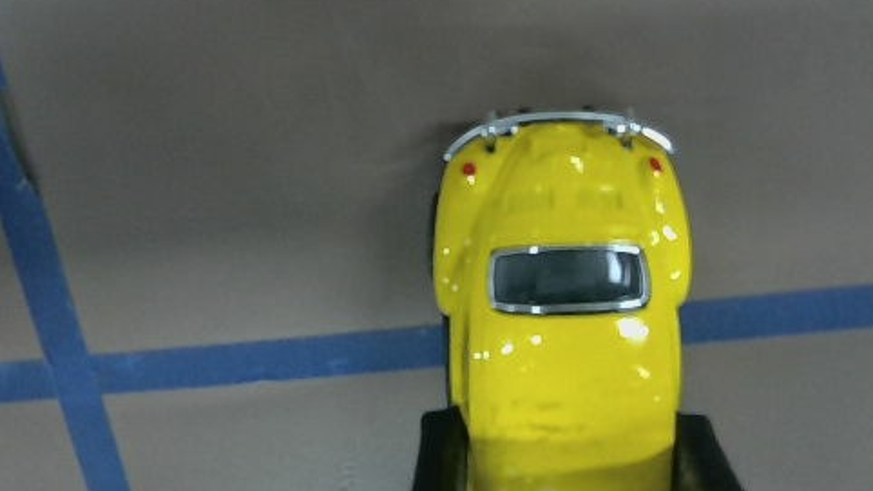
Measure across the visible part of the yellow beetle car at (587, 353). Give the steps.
Actual size ≈ 4.0 cm
Opposite edges: (450, 353), (680, 353)
Apparent size = 680 − 450 = 230 px
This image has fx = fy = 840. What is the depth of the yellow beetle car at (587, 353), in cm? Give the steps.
Depth = focal length × actual size ÷ apparent size = 840 × 4.0 ÷ 230 = 14.6 cm
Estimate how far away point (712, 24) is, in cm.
15.7
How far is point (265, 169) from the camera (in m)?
0.17
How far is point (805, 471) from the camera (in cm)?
18.8
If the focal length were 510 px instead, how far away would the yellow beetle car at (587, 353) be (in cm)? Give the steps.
Depth = focal length × actual size ÷ apparent size = 510 × 4.0 ÷ 230 = 8.9 cm
